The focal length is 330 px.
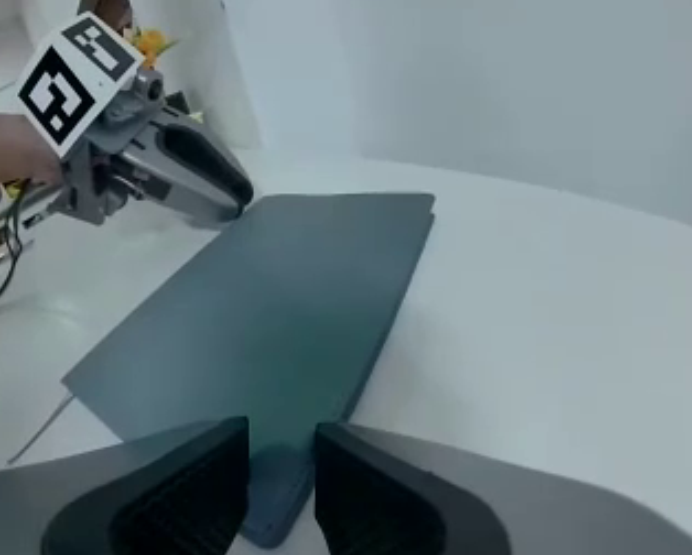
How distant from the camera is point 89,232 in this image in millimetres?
335

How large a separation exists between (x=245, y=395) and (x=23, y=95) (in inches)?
9.79

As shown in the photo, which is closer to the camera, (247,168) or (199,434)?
(199,434)

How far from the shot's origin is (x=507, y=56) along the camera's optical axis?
215 mm

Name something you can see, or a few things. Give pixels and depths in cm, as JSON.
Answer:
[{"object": "notebook", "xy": [269, 309], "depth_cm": 15.7}]

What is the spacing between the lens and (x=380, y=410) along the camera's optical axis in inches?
5.09

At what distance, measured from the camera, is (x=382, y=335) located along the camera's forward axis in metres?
0.15

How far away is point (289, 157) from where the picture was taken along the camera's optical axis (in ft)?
1.32

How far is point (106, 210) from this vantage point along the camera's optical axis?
240 mm

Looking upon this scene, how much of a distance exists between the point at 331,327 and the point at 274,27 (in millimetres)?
373

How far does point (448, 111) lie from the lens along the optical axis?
10.69 inches

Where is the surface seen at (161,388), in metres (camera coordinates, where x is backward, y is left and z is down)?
(-0.135, 0.083, 0.053)

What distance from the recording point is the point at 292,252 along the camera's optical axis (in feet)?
0.63

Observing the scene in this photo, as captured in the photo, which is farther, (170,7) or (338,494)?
(170,7)

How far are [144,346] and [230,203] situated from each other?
0.13m

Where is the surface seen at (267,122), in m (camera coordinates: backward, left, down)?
(-0.436, 0.107, -0.224)

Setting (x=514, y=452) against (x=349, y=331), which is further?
(x=349, y=331)

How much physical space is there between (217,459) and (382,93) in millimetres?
328
